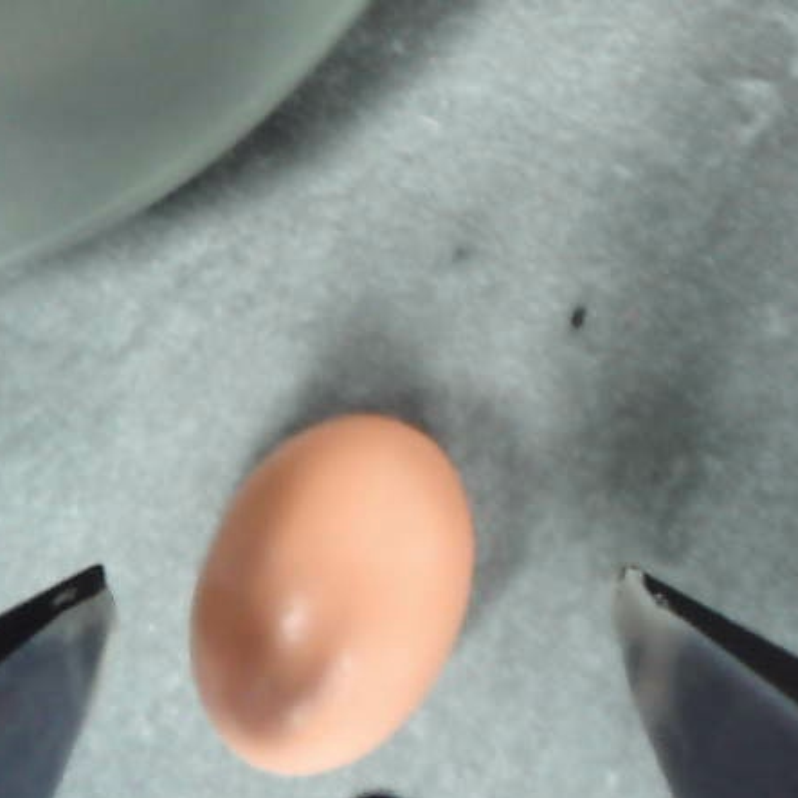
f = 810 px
Operator: the egg at pixel (334, 589) broader than 20 mm
Write 1 for yes and 0 for no.
Robot: 1
Operator: I'd like the real length of the egg at pixel (334, 589), please.
Robot: Around 59 mm, longest side.
Operator: depth of the egg at pixel (334, 589)
Robot: Depth: 121 mm.
